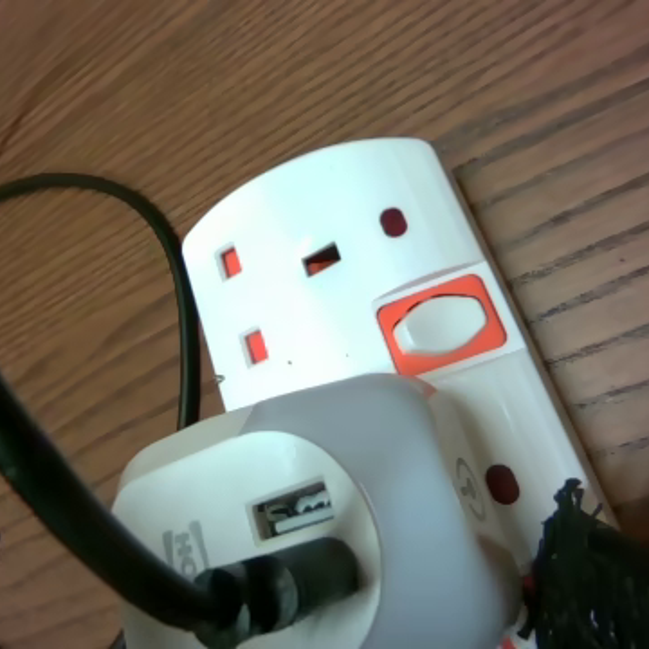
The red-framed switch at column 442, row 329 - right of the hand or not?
Yes

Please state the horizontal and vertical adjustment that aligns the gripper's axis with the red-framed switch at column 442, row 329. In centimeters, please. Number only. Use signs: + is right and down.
[3.5, -2.3]

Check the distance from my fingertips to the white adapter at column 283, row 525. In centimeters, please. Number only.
0.9

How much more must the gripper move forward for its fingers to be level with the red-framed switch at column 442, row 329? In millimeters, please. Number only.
31

